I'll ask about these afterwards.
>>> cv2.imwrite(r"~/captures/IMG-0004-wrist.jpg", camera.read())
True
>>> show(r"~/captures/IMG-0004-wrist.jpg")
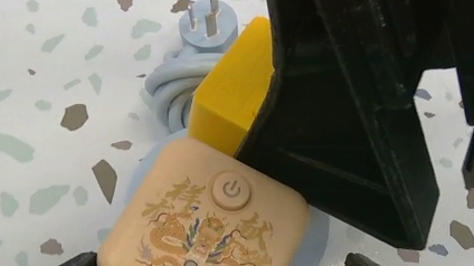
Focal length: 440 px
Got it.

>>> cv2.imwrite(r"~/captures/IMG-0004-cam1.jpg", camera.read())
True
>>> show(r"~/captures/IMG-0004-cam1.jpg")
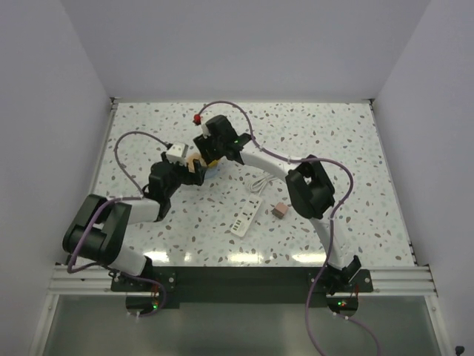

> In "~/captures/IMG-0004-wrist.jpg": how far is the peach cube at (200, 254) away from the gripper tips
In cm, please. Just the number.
1.3
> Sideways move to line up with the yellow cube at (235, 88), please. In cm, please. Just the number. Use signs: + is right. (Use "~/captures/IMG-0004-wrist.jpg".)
+0.4
